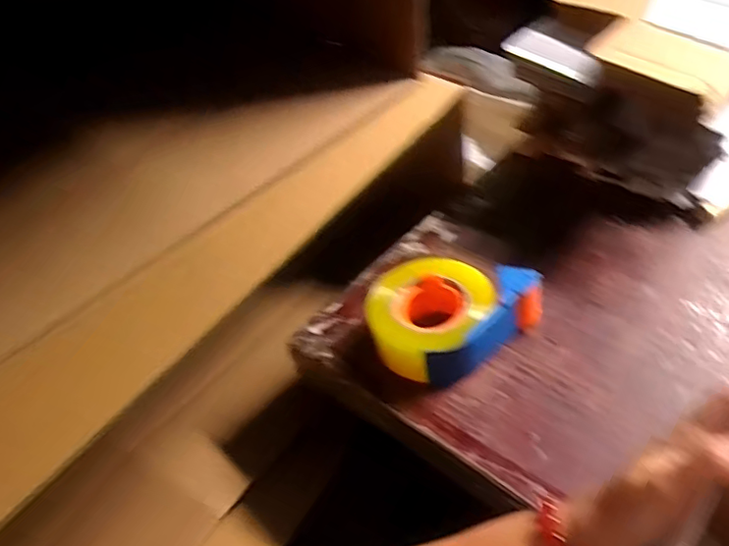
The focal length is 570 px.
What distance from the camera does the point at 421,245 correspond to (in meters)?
0.701

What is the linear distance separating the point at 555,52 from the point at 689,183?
0.228 meters

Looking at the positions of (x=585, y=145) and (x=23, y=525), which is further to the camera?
(x=585, y=145)

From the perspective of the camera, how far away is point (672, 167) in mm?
662

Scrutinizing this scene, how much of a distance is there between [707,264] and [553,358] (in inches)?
9.09

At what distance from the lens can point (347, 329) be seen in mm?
617

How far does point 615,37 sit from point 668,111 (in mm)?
104

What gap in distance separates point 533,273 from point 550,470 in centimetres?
19.9

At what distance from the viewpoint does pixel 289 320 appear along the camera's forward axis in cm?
75.4

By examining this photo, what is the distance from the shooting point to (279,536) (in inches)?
23.49

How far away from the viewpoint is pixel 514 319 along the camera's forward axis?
0.549 meters

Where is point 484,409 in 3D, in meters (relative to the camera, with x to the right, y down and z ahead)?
(0.116, 0.131, 0.528)

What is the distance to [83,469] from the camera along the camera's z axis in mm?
632

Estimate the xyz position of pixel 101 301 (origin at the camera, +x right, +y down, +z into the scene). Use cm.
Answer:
(-21.0, 2.6, 50.9)

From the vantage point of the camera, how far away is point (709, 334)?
533 mm

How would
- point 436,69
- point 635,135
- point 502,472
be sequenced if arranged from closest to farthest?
1. point 502,472
2. point 635,135
3. point 436,69

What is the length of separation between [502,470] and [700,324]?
0.882 feet

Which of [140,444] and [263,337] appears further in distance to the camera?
[263,337]

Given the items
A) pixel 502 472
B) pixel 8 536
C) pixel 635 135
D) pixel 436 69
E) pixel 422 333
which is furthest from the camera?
pixel 436 69

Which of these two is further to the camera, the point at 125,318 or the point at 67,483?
the point at 67,483

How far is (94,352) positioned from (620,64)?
23.74 inches

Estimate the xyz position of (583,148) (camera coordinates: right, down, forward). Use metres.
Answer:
(0.283, -0.161, 0.712)

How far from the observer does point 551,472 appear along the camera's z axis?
1.543 ft
